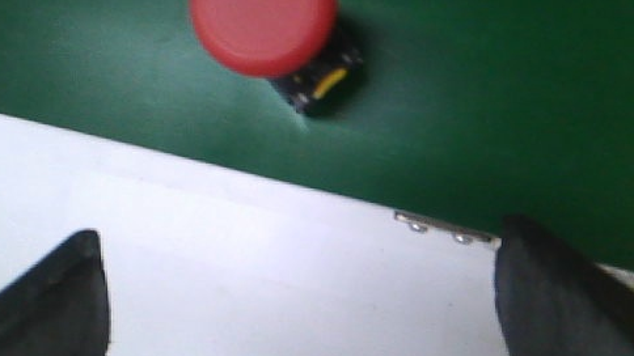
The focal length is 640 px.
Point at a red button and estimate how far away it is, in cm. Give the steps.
Location: (263, 0)
Edges: (190, 2), (335, 2)
Size in the image = 335 − 190 = 145 px
True size ≈ 3.8 cm
Depth = focal length × true size / size in the image = 640 × 3.8 / 145 = 16.8 cm
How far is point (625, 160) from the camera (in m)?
0.215
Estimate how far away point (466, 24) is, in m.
0.228
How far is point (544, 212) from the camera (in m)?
0.217
